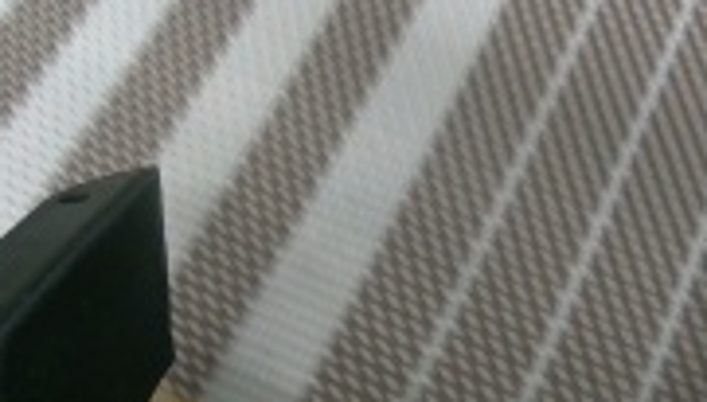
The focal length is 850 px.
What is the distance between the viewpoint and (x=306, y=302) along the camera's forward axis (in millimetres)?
111

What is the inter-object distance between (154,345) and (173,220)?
29mm

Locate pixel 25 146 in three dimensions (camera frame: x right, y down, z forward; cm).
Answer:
(-4.6, -0.8, 12.3)

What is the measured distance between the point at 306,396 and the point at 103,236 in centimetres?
3.9

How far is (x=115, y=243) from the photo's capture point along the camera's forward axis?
0.264 ft

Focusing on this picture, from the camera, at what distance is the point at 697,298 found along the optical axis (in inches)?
4.15

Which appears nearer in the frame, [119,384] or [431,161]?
[119,384]

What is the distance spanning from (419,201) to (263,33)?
0.116 feet

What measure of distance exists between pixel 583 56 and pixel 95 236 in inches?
2.90

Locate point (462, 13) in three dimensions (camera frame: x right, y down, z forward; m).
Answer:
(0.016, -0.028, 0.124)

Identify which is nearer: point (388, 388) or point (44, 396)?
point (44, 396)

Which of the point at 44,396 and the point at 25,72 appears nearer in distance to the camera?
the point at 44,396

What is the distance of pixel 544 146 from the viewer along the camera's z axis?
11.5cm

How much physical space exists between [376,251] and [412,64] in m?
0.028

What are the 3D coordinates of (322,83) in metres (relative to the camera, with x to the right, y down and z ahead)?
(-0.004, -0.017, 0.122)

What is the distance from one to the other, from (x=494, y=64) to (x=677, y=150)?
0.028 meters

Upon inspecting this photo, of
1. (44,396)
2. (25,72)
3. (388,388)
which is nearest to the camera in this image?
(44,396)

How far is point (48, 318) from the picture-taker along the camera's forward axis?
2.74 inches

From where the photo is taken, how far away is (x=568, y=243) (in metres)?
0.110

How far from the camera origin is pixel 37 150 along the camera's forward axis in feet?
0.402

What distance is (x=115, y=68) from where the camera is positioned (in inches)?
4.97

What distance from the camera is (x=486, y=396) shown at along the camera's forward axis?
10.4 cm

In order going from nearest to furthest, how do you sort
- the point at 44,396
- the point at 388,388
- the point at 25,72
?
1. the point at 44,396
2. the point at 388,388
3. the point at 25,72
